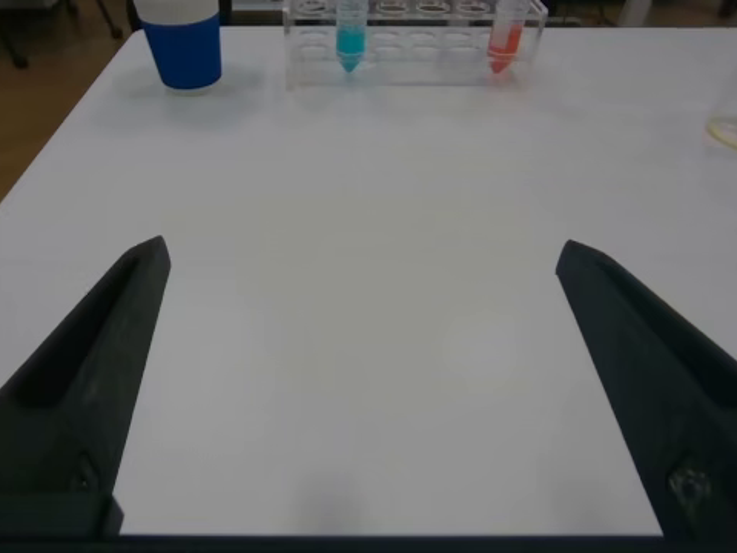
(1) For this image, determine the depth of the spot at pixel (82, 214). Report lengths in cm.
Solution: 33 cm, roughly.
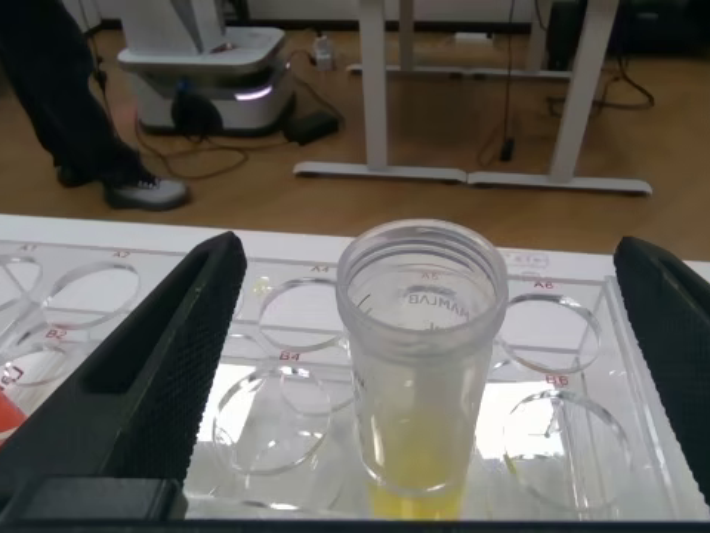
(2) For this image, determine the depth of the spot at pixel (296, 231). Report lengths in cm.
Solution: 146 cm, roughly.
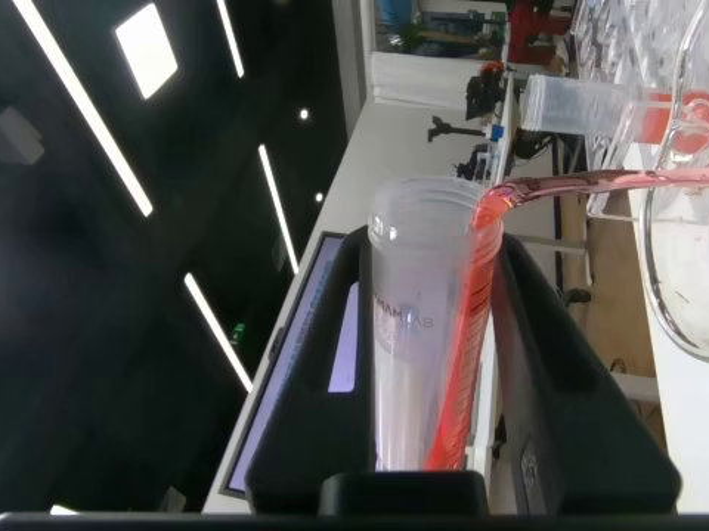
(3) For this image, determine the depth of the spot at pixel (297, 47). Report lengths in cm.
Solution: 558 cm, roughly.
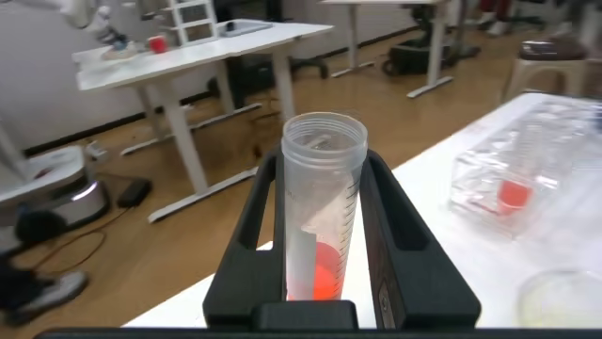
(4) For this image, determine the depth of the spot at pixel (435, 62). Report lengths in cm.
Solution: 238 cm, roughly.
